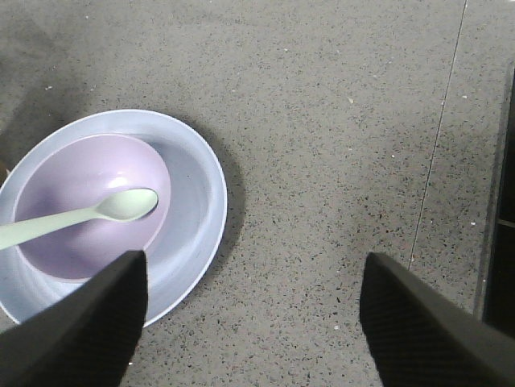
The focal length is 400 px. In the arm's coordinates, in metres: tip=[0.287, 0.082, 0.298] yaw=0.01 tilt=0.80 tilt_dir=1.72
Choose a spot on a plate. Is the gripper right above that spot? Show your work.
Plate: at (198, 201)
Spot straight below the gripper: (287, 329)
Offset right in the image: about -0.081 m
Offset up in the image: about 0.109 m
Image right, in the arm's axes = (cos(yaw), sin(yaw)) = (cos(0.01), sin(0.01)) = (1.000, 0.010)
Image up, in the arm's axes = (-sin(yaw), cos(yaw)) = (-0.010, 1.000)
Move = offset right * image right + offset up * image up = -0.081 * (1.000, 0.010) + 0.109 * (-0.010, 1.000) = (-0.082, 0.108) m
Goal = tip + move = (0.287, 0.082) + (-0.082, 0.108) = (0.205, 0.190) m
Length of the move = sqrt((-0.082)^2 + 0.108^2) = 0.136 m
Lined up (within 0.02 m)? 0.136 >= 0.02, so no
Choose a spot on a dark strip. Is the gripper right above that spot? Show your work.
Dark strip: at (501, 211)
Spot straight below the gripper: (287, 329)
Offset right in the image: about 0.182 m
Offset up in the image: about 0.096 m
Image right, in the arm's axes = (cos(yaw), sin(yaw)) = (cos(0.01), sin(0.01)) = (1.000, 0.010)
Image up, in the arm's axes = (-sin(yaw), cos(yaw)) = (-0.010, 1.000)
Move = offset right * image right + offset up * image up = 0.182 * (1.000, 0.010) + 0.096 * (-0.010, 1.000) = (0.181, 0.098) m
Goal = tip + move = (0.287, 0.082) + (0.181, 0.098) = (0.468, 0.180) m
Length of the move = sqrt(0.181^2 + 0.098^2) = 0.206 m
Lined up (within 0.02 m)? 0.206 >= 0.02, so no
